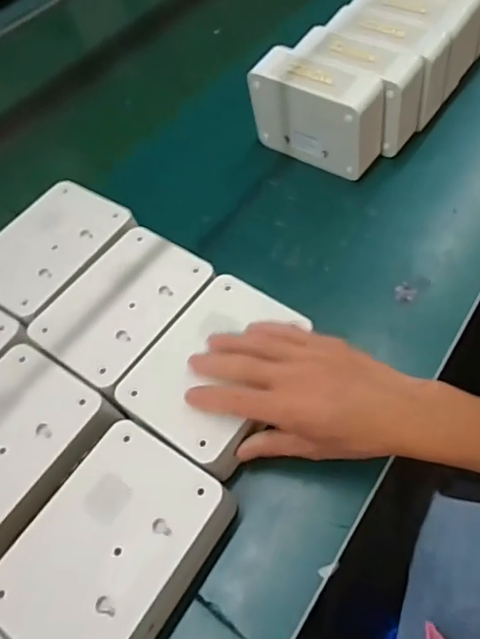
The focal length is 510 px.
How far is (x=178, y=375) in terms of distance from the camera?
411 millimetres

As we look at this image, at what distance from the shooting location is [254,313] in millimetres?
425

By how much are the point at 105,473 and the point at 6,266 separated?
0.22 meters

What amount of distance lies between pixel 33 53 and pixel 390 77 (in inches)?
27.41

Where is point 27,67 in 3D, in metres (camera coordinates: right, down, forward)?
(-0.361, -0.441, 0.901)

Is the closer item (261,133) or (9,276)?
(9,276)

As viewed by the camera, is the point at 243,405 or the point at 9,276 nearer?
the point at 243,405

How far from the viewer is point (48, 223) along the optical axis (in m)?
0.51

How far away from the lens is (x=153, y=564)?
1.155 ft

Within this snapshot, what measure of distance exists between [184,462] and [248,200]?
0.30 m

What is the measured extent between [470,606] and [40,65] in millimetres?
1035

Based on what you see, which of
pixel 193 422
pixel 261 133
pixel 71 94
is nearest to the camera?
pixel 193 422

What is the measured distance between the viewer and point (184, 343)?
1.392ft

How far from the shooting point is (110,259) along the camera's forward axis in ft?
1.59

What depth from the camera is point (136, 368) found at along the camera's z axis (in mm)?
424

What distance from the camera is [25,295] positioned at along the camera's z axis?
1.560ft

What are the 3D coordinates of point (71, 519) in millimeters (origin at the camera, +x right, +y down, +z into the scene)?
(-110, 133, 376)

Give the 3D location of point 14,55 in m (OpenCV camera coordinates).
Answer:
(-0.365, -0.442, 0.860)

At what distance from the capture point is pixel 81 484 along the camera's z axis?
38.7 cm

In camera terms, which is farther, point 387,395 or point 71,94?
point 71,94

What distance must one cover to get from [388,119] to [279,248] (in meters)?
0.18

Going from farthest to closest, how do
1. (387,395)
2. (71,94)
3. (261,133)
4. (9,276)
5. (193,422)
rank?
(71,94) > (261,133) > (9,276) > (193,422) > (387,395)

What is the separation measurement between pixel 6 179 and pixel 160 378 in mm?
445
